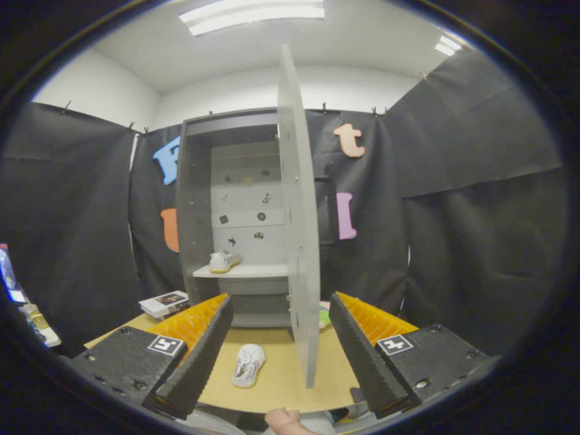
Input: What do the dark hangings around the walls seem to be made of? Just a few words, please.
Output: Black fabric
Input: Can you see whether the surface at column 268, row 360 or the surface at column 348, row 319 is farther from the camera? Reply in plain English.
Output: The surface at column 268, row 360 is the farther one.
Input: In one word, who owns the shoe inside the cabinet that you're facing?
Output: Unknown
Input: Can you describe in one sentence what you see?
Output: My two gripper jaws point towards an open grey cabinet with a white shoe on its shelf, while another shoe lies on the wooden surface in front, with black curtains and colourful letters behind.
Input: Has the grey shoe cabinet at column 195, row 206 got more than 1 meter of space between it and the camera? Yes or no?
Output: No
Input: Where along the depth axis is the surface at column 244, row 183, counting from the camera in m? Reply in plain English.
Output: The camera is 0.849 meters from the surface at column 244, row 183.
Input: closer one? the surface at column 139, row 101 / the surface at column 257, row 261
Reply in plain English.
Output: Pretty sure it's the surface at column 257, row 261.
